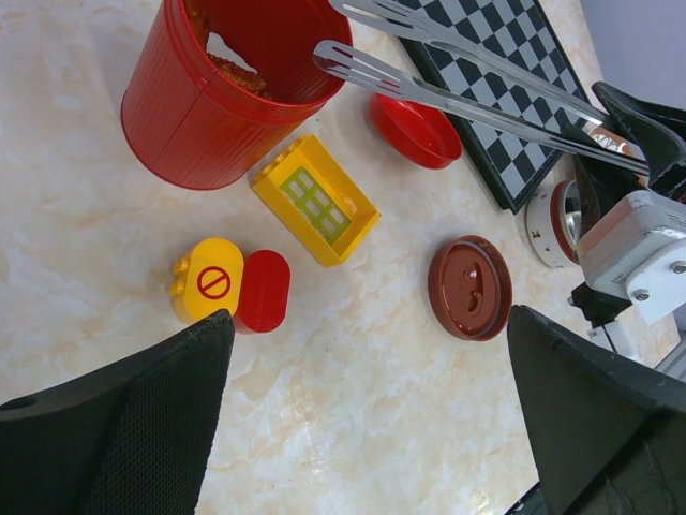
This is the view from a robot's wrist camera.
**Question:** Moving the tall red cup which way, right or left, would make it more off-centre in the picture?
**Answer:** left

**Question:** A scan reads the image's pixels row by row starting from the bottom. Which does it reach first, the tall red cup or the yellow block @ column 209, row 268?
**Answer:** the yellow block

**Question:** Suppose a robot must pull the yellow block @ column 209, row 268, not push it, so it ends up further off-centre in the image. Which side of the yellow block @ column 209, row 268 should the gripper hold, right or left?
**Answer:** left

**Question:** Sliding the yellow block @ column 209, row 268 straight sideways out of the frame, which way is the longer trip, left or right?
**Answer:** right

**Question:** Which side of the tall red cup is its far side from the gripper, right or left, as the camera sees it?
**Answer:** left

